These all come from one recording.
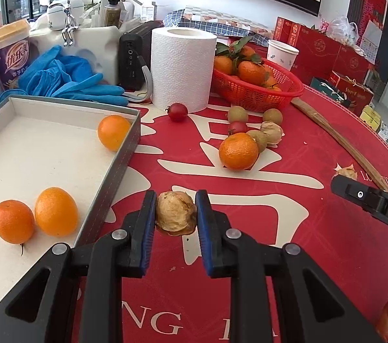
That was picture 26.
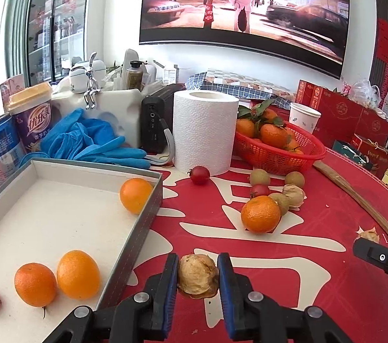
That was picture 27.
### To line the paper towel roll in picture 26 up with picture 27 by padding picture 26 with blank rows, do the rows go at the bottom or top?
top

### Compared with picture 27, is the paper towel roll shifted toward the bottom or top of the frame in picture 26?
top

